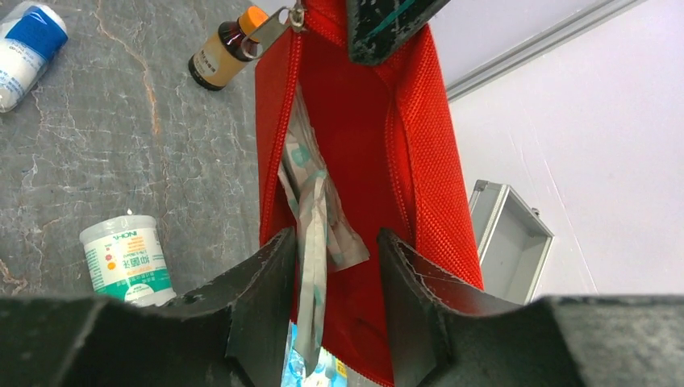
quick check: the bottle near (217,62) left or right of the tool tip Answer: Left
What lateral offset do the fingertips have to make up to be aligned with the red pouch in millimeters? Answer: Right by 16 mm
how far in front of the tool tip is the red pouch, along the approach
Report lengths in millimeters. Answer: 29 mm
